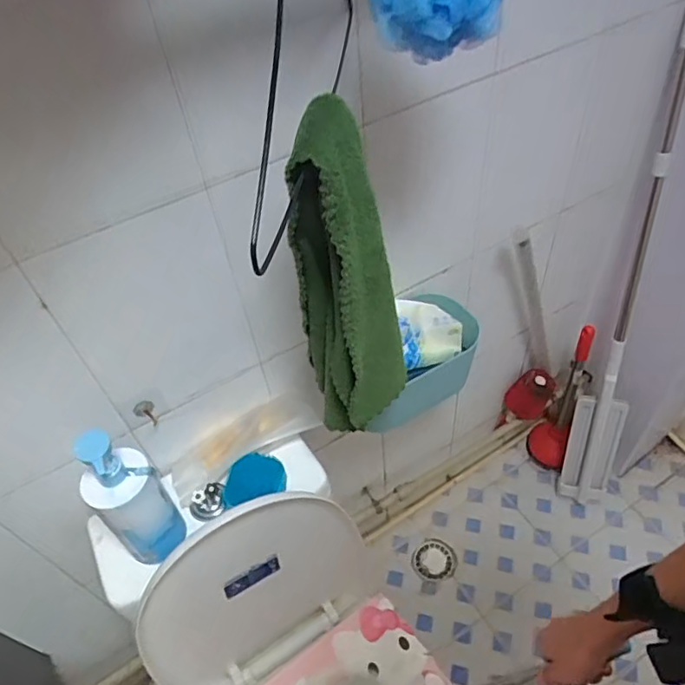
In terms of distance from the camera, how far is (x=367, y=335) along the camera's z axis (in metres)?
0.563

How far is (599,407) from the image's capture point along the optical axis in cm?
133.7

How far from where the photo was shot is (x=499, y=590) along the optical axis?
1406 millimetres

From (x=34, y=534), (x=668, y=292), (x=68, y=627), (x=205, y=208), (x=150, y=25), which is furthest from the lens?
(x=668, y=292)

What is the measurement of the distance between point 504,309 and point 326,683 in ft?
2.625

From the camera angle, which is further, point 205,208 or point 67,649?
point 67,649

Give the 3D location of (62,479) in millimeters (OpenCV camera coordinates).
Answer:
(-380, 187, 756)

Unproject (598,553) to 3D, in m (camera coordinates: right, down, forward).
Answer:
(0.675, 0.556, 1.464)

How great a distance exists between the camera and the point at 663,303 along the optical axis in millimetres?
1291

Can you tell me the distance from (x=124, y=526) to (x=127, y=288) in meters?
0.289

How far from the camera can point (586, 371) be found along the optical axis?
1.526m

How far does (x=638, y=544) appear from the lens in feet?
4.853

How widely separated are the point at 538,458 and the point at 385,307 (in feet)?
4.128

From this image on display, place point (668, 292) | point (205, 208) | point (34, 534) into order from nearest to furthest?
1. point (205, 208)
2. point (34, 534)
3. point (668, 292)

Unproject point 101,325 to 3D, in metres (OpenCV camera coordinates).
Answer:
(-0.309, -0.022, 0.712)

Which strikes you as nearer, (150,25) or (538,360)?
(150,25)

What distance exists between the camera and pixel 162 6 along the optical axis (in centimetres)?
45.8

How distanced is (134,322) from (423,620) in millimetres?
1059

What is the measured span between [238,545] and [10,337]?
0.499 meters

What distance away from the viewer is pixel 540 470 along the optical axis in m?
1.644

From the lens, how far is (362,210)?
1.571 ft

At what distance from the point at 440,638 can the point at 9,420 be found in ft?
3.657

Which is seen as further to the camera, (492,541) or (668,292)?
(492,541)
